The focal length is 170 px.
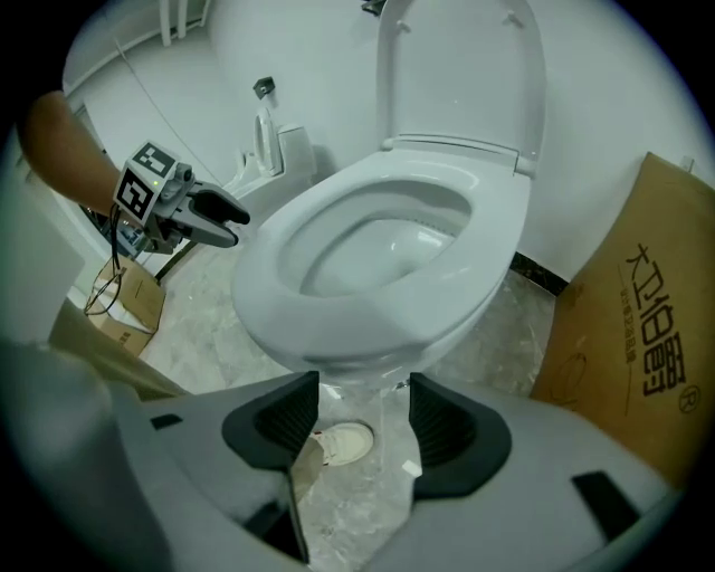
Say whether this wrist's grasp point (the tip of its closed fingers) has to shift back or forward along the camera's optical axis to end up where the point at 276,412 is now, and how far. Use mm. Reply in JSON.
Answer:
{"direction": "back", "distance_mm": 45}

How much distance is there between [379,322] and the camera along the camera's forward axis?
116 millimetres

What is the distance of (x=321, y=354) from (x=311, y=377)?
0.02 meters

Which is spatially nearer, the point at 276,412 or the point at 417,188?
the point at 276,412

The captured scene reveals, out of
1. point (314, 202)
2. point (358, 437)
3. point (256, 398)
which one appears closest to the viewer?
point (256, 398)

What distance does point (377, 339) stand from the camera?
110 mm

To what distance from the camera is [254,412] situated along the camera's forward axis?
0.05 meters

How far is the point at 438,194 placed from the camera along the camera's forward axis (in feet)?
0.98

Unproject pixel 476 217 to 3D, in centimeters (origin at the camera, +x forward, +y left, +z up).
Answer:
(17.2, -14.2, 8.9)

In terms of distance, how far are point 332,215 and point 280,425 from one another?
32.8 centimetres

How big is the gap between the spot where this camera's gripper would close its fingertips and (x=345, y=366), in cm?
0.4

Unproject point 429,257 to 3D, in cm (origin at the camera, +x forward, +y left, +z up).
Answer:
(41.5, -18.0, 8.5)

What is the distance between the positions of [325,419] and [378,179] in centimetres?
67.3

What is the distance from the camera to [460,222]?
11.98 inches

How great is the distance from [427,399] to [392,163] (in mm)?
438

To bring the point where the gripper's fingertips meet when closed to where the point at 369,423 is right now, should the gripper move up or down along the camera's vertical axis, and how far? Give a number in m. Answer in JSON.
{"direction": "down", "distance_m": 0.346}

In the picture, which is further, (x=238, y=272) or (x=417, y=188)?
(x=417, y=188)

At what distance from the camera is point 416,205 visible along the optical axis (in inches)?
14.58

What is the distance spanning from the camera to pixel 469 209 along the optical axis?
8.78 inches

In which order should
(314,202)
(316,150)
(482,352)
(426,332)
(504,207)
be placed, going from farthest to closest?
(316,150), (482,352), (314,202), (504,207), (426,332)

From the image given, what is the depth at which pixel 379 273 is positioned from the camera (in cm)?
46.5

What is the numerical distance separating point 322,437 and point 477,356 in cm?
53.5

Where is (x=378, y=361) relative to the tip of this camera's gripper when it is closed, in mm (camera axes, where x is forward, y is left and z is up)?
(1, -19, 6)

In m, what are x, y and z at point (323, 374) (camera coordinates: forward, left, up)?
(0.112, 0.026, -0.061)

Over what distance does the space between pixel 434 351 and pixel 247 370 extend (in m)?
0.76

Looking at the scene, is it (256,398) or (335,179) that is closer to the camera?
(256,398)

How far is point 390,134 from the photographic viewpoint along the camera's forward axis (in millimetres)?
375
